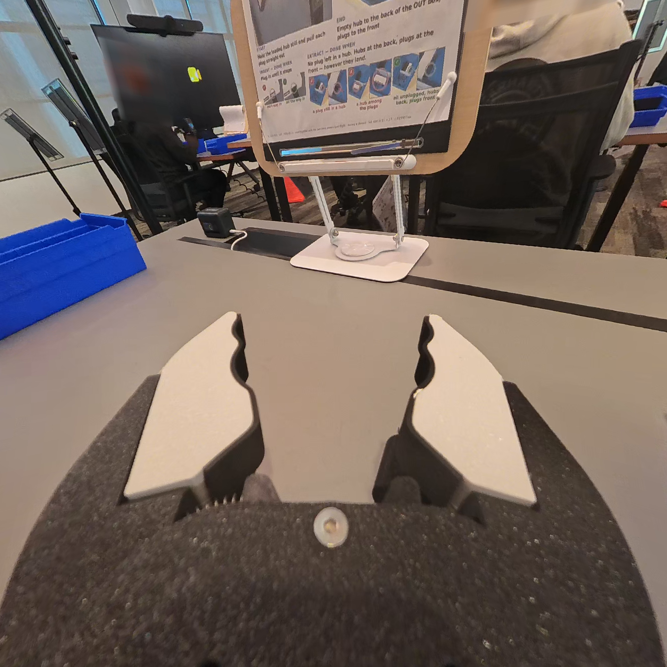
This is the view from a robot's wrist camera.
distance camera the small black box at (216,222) About 67 centimetres.
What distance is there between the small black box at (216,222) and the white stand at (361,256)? approx 39 centimetres
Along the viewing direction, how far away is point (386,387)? Maybe 28 centimetres.
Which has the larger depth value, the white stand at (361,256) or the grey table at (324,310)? The white stand is farther.
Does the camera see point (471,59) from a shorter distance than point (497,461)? No.
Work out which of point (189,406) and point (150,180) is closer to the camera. point (189,406)
